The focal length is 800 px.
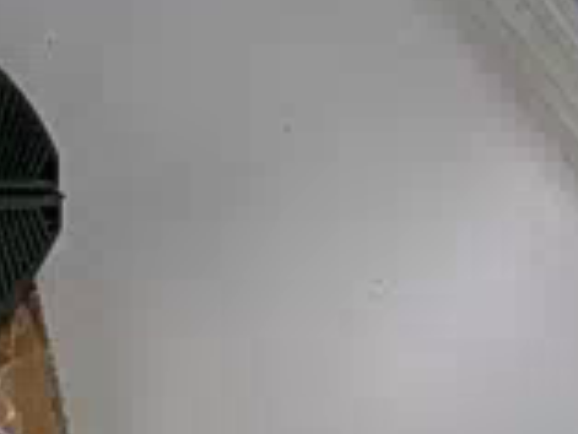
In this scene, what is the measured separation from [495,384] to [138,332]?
14.6 centimetres

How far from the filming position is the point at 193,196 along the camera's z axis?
0.248m

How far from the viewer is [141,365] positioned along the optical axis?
0.780 ft

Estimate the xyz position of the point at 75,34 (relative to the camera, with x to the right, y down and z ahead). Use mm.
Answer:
(-62, -53, 231)

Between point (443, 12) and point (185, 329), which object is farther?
point (443, 12)

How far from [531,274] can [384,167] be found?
0.272 feet

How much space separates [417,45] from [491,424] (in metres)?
0.146

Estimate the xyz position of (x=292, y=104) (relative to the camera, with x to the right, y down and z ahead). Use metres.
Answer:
(0.001, -0.038, 0.266)

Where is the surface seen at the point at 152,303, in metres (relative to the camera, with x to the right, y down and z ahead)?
(-0.040, 0.026, 0.240)

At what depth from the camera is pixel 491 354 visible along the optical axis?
0.307 meters

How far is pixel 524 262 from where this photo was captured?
31.7 cm

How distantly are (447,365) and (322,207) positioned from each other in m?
0.079

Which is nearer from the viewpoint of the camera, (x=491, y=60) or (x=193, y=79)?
(x=193, y=79)

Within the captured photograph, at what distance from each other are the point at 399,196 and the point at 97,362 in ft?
0.394

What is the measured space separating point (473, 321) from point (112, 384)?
0.140m

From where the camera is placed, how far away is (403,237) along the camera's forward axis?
28.8cm

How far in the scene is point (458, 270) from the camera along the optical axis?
11.84 inches

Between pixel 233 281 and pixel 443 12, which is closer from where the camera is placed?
pixel 233 281

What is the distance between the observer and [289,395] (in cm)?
26.3

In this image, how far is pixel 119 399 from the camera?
0.770ft

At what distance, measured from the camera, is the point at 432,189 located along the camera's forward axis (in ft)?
0.969
